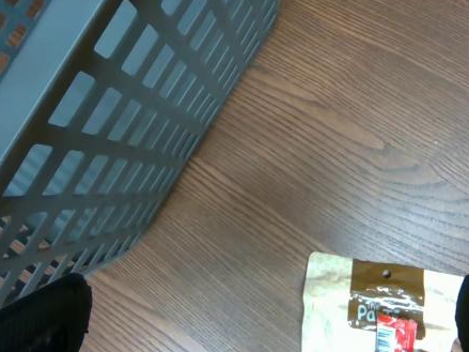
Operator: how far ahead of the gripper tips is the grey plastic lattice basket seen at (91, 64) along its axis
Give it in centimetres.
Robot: Around 7.7 centimetres forward.
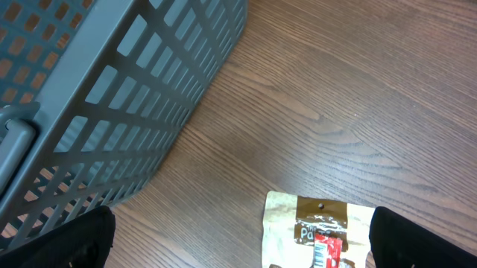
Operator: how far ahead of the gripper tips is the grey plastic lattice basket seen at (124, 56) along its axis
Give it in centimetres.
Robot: Around 8.8 centimetres forward.
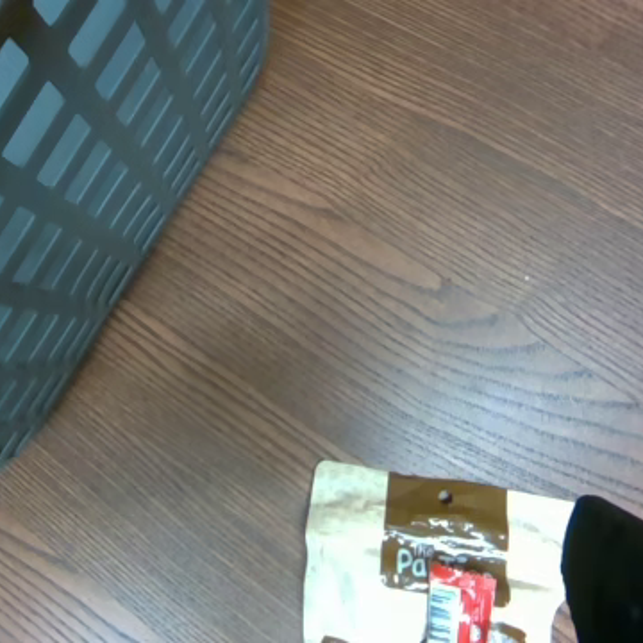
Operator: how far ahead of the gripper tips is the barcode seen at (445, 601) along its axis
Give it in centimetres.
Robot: Around 14.4 centimetres forward.
